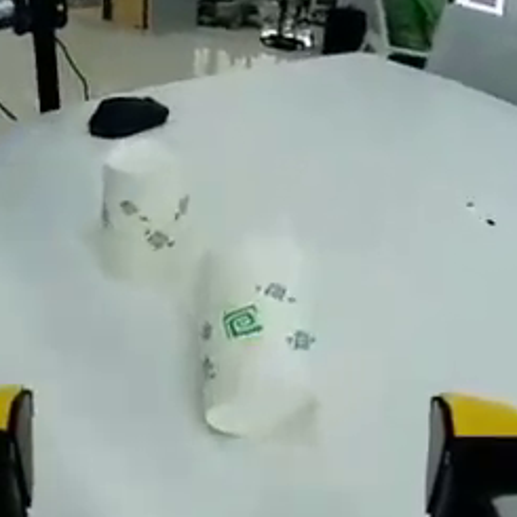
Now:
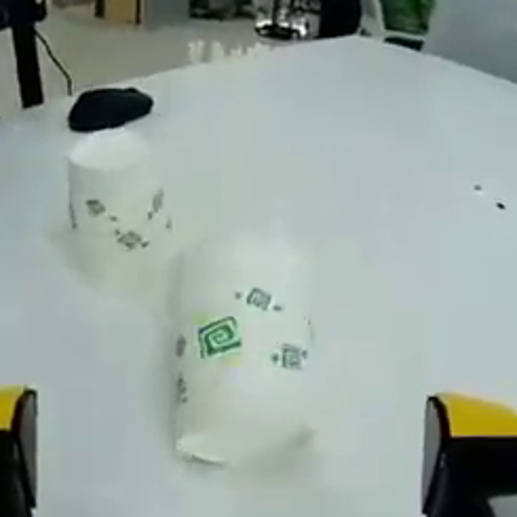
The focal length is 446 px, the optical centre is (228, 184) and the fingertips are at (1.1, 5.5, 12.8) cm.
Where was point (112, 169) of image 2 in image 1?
[143, 174]
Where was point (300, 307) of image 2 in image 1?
[310, 299]
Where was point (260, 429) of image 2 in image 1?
[276, 401]
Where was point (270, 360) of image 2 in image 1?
[286, 342]
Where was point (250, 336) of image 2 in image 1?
[269, 322]
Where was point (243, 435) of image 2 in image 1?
[261, 407]
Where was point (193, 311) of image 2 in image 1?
[219, 301]
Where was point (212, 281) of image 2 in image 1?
[236, 275]
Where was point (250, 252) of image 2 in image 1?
[259, 251]
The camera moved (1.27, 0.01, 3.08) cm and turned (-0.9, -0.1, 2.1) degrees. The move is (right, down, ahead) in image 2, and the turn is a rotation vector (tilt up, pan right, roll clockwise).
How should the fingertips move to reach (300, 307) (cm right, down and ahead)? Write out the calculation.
Same point in image 1: (310, 299)
Lens distortion: small
Without the rotation = (310, 299) rotated by (0.9, 0.1, -2.1) degrees = (315, 289)
Parallax in y = 289 - 307 = -18 px
Pixels from centre = 289 - 184 = 105 px
Depth = (focal length · move down - pixels from centre · move ahead) / parallax = (446 · 0.01 - 105 · 3.08) / (-18) = (4.46 - 323.4) / (-18) = -318.94 / (-18) = 17.7 cm
Right of the camera ≈ 3.0 cm
Down from the camera ≈ 5.0 cm
Offset = (right, down, depth) - fingertips = (3.0, 5.0, 17.7) - (1.1, 5.5, 12.8) = (1.9, -0.5, 4.9) cm
Would the fingertips close on that exact spot? no
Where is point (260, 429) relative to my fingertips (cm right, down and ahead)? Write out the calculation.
Same point in image 1: (276, 401)
Lens distortion: too large to triangulate
Depth ≈ 14.9 cm
Right of the camera ≈ 1.2 cm
Down from the camera ≈ 9.2 cm
Offset = (right, down, depth) - fingertips = (1.2, 9.2, 14.9) - (1.1, 5.5, 12.8) = (0.1, 3.7, 2.1) cm
Would the fingertips close on that exact spot? no
